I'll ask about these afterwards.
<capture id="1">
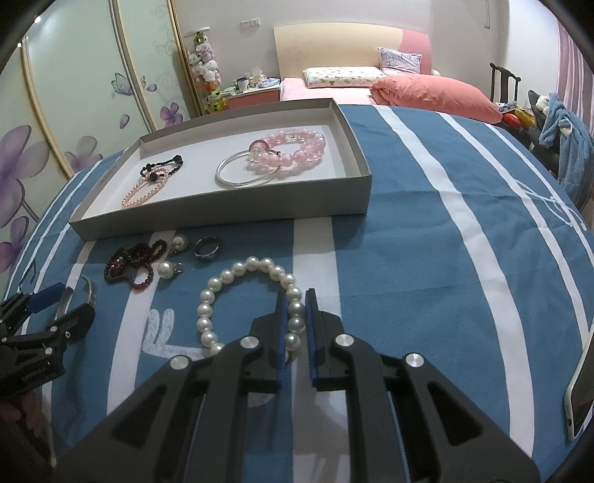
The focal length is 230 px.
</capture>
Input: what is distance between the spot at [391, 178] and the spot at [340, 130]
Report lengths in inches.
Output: roughly 3.3 inches
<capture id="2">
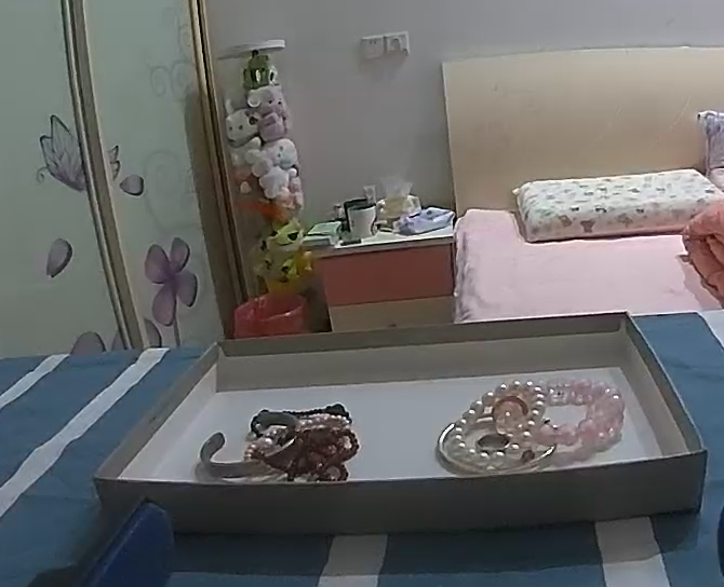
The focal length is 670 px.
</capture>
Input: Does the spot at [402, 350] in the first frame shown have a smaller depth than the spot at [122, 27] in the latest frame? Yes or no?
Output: yes
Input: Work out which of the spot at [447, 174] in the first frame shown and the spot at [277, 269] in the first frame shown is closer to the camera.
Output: the spot at [277, 269] in the first frame shown
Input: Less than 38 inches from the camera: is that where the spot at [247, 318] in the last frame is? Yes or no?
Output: no
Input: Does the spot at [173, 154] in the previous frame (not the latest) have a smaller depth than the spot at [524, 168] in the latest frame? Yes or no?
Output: yes
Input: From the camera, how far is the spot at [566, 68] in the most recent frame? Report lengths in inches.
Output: roughly 84.7 inches
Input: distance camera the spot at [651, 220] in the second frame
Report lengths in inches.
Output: roughly 71.5 inches
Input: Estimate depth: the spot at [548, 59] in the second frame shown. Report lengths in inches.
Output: roughly 85.0 inches
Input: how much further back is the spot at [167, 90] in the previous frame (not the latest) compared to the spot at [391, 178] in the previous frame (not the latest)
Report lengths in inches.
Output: roughly 44.2 inches
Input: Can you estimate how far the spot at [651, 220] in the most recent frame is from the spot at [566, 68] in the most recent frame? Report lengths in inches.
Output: roughly 26.9 inches
